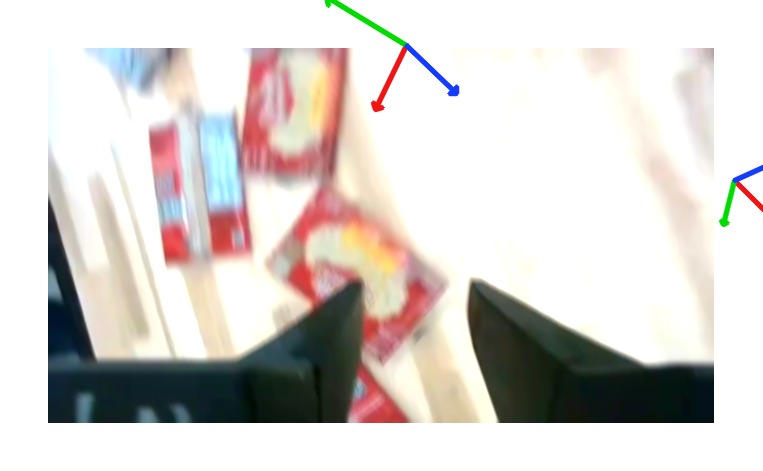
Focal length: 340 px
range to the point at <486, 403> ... 32.7 cm
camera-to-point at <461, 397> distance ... 33.3 cm
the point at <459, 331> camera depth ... 33.4 cm
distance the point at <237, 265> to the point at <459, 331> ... 25.0 cm
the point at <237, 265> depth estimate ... 37.4 cm
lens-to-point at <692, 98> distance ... 30.2 cm
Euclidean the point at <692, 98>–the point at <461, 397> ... 35.1 cm
